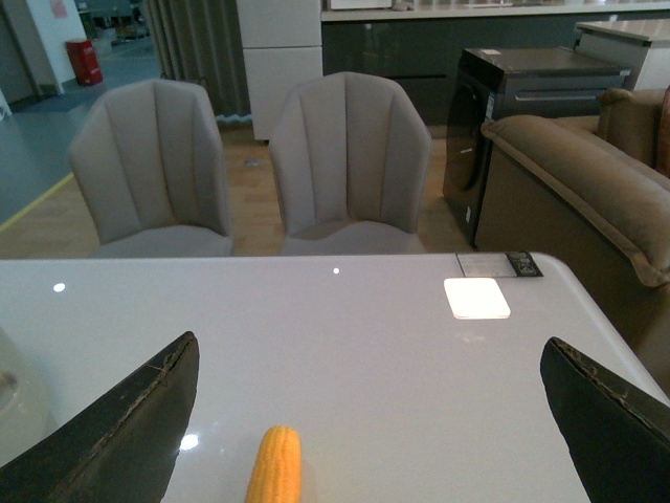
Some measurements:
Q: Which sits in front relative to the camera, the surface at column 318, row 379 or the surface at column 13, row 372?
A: The closer one is the surface at column 13, row 372.
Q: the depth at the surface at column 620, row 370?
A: Depth: 542 millimeters.
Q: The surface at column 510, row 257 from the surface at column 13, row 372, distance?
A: 737 millimeters or so.
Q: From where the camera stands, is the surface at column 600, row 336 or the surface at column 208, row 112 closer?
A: The surface at column 600, row 336 is nearer.
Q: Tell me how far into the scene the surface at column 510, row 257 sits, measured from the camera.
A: Looks like 763 millimeters.
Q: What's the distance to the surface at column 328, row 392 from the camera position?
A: Its depth is about 514 millimeters.
